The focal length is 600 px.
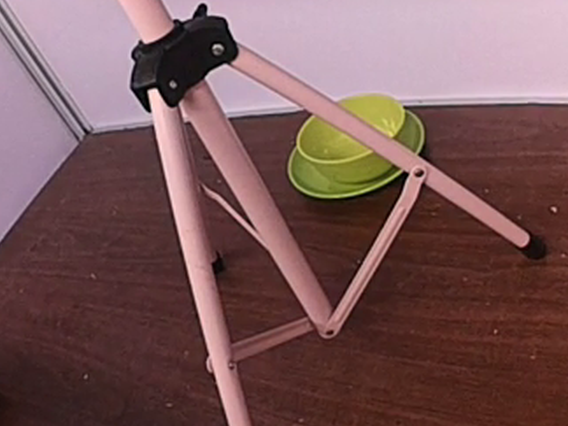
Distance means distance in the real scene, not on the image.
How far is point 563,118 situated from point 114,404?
53.1cm

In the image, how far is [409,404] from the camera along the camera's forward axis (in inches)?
16.14

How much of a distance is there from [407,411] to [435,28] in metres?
0.42

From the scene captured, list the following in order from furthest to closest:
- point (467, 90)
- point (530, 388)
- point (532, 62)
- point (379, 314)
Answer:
point (467, 90) → point (532, 62) → point (379, 314) → point (530, 388)

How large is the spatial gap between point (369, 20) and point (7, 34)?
621mm

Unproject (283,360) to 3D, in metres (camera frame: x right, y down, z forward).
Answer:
(-0.001, 0.122, 0.485)

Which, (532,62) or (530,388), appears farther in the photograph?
(532,62)

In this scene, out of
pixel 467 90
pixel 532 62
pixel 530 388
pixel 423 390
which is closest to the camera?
pixel 530 388

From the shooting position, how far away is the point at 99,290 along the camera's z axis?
2.164ft

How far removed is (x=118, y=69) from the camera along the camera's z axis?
0.90m

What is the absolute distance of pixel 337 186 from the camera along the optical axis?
59.8 centimetres

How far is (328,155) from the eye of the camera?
629mm

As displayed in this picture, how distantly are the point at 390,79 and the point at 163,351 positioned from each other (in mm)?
407

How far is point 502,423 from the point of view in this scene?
36.9cm

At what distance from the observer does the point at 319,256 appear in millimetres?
556

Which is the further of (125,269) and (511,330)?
(125,269)

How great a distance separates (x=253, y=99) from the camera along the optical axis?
0.81m

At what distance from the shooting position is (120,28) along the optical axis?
83.2 centimetres

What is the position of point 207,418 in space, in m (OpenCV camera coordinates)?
(-0.065, 0.169, 0.471)

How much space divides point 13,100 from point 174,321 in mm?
595

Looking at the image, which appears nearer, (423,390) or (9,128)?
(423,390)

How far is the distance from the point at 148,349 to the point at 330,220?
220 mm

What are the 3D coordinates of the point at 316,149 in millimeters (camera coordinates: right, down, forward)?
(34, -66, 623)
